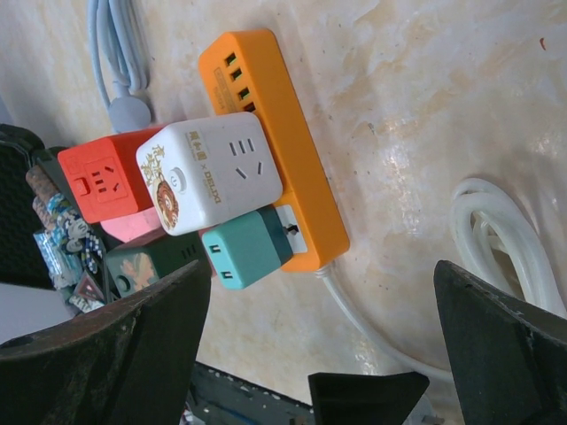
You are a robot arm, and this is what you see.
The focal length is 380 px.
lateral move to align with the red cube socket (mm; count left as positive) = 168
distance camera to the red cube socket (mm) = 280
